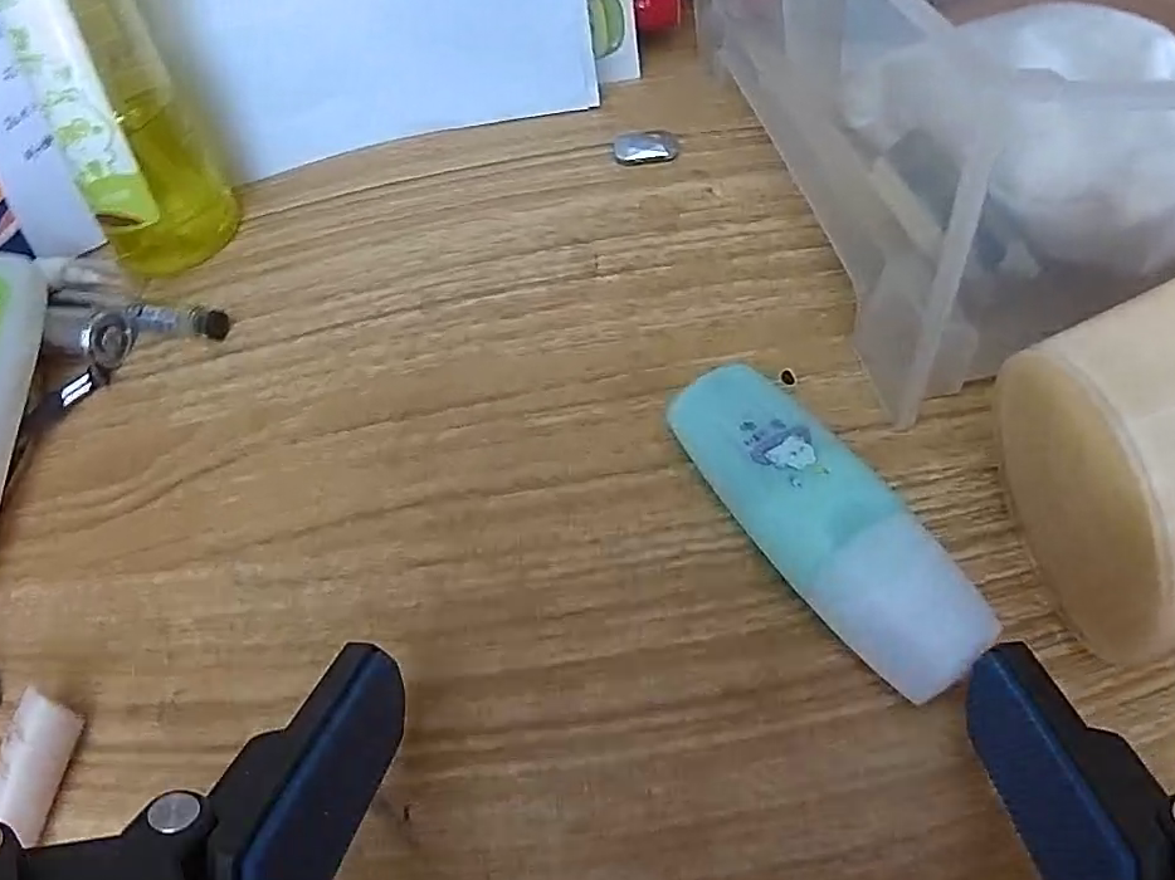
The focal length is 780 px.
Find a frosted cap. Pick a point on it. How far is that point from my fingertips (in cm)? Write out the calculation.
Where the fingertips would meet: at (685, 647), depth: about 13.1 cm
Frosted cap: at (891, 592), depth: about 11.8 cm
Forward = object depth - fingertip depth = 11.8 - 13.1 = -1.3 cm
Right of the fingertips: about 3.2 cm
Down from the fingertips: about -1.2 cm
Straight-line distance = sqrt(forward^2 + right^2 + down^2) = sqrt((-1.3)^2 + 3.2^2 + (-1.2)^2) = 3.7 cm
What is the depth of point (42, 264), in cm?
18.7
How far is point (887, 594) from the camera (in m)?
0.118
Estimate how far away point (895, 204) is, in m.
0.128
